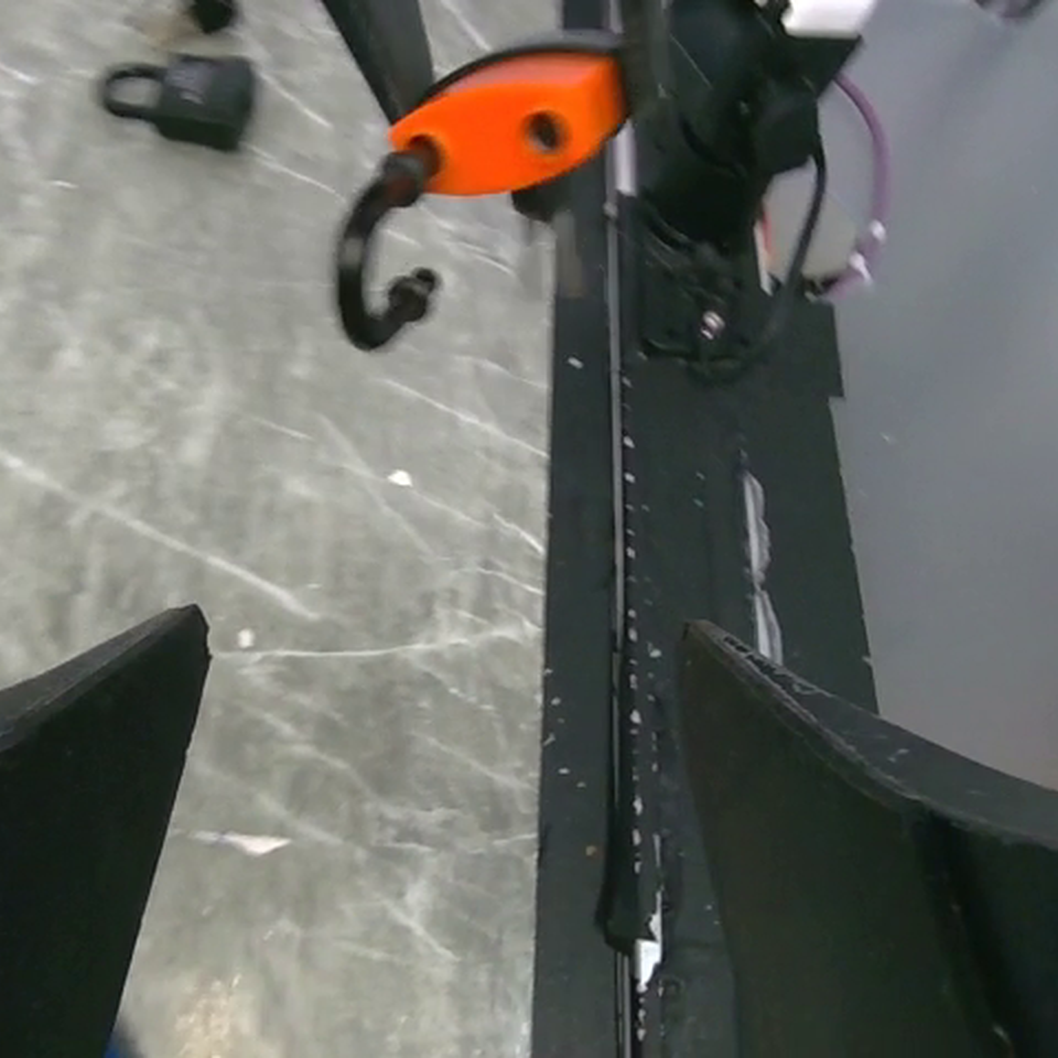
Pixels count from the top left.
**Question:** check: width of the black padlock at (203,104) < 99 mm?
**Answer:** yes

